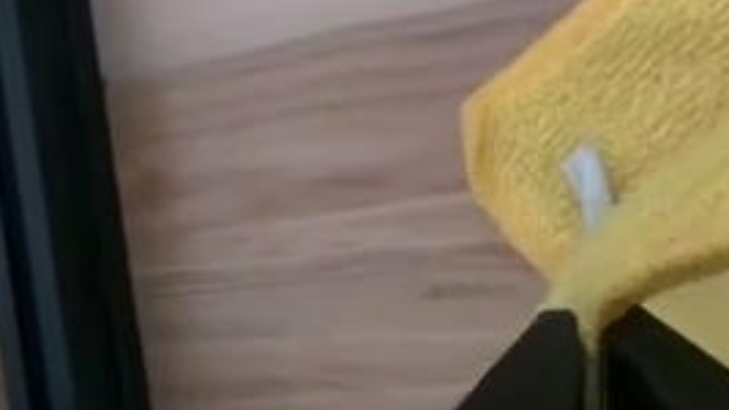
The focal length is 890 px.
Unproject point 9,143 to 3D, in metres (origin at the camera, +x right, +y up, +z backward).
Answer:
(-0.074, 0.013, -0.201)

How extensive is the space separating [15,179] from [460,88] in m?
0.098

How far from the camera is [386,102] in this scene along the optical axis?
0.175 meters

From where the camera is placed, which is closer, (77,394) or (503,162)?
(503,162)

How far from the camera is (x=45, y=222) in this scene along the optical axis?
195 millimetres

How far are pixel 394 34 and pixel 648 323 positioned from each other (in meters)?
0.094

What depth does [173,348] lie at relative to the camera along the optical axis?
20.6cm

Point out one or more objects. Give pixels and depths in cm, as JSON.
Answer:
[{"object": "small white tag", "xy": [588, 184], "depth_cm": 14.5}]

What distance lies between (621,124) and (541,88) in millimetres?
15

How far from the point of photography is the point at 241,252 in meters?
0.195

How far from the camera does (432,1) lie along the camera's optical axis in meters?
0.169

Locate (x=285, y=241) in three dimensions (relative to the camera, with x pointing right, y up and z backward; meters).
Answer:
(-0.016, -0.008, -0.189)

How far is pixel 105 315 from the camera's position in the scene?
0.666 feet

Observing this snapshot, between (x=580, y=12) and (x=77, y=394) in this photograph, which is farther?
(x=77, y=394)

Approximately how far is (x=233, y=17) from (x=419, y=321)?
0.075 meters

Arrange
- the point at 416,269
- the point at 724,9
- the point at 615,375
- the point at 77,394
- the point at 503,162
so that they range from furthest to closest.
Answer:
the point at 77,394 > the point at 416,269 > the point at 503,162 > the point at 724,9 > the point at 615,375

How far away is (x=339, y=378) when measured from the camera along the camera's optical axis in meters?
0.185

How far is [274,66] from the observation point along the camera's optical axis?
18.8 cm
